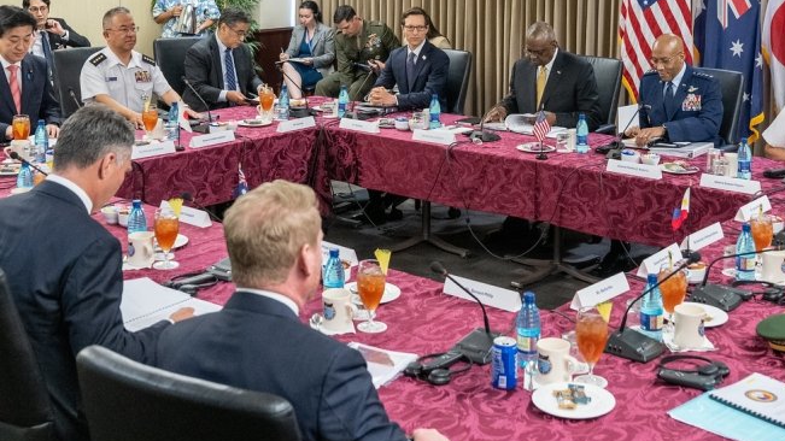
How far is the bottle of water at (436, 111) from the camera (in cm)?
549.6
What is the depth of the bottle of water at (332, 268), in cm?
275.0
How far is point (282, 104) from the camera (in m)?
5.75
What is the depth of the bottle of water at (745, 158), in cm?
432.8
